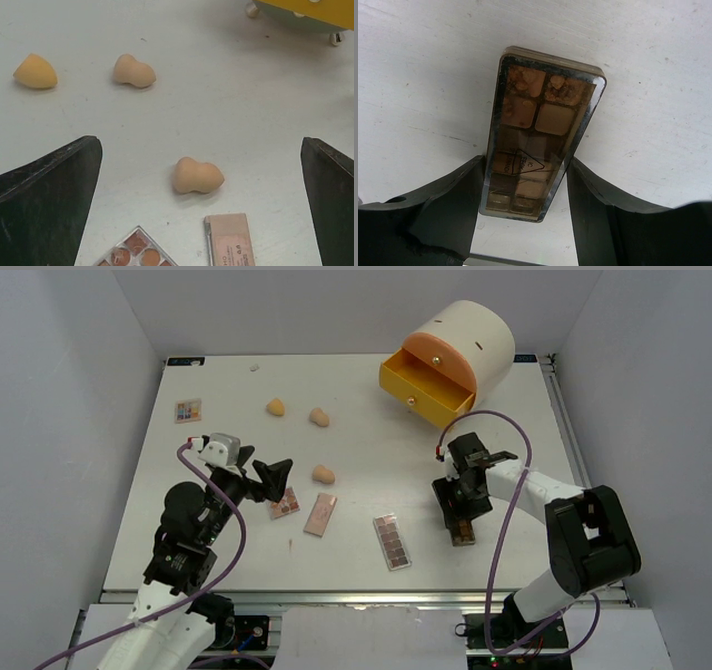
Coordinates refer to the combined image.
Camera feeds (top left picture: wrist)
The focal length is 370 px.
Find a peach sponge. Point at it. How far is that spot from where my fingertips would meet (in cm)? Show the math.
Where the fingertips would meet: pixel (199, 145), depth ≈ 14.9 cm
Peach sponge: pixel (197, 176), depth ≈ 40.0 cm
Forward = object depth - fingertip depth = 40.0 - 14.9 = 25.1 cm
Right of the fingertips ≈ -1.1 cm
Down from the fingertips ≈ 6.1 cm
Distance = √(forward² + right² + down²) = √(25.1² + (-1.1)² + 6.1²) = 25.9 cm
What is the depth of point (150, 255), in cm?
36.5
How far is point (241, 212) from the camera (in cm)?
41.5
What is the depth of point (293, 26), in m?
0.644
